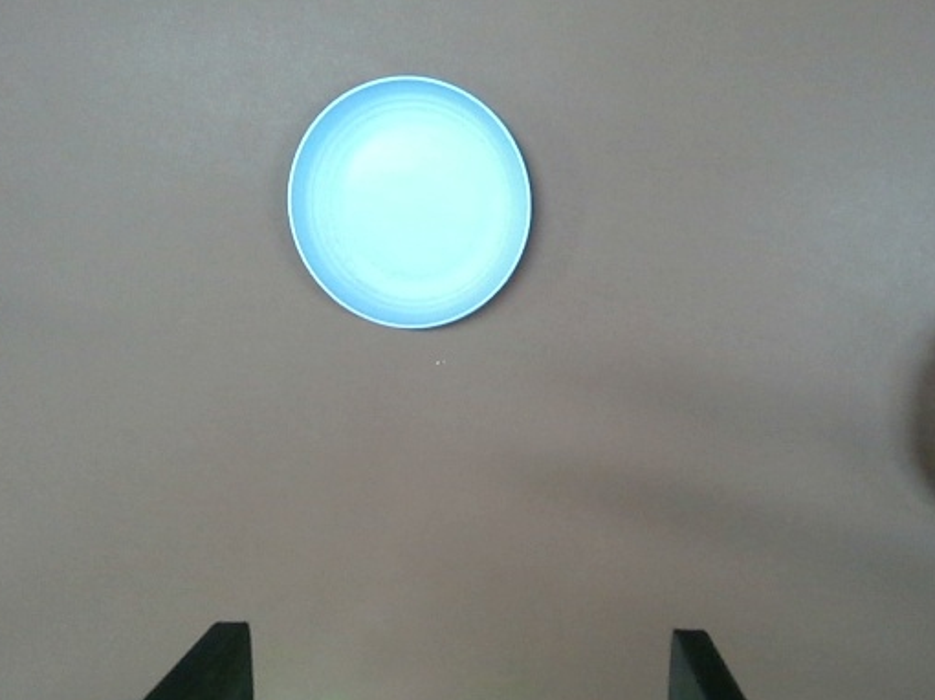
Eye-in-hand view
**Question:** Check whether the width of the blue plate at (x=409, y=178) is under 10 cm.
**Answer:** No

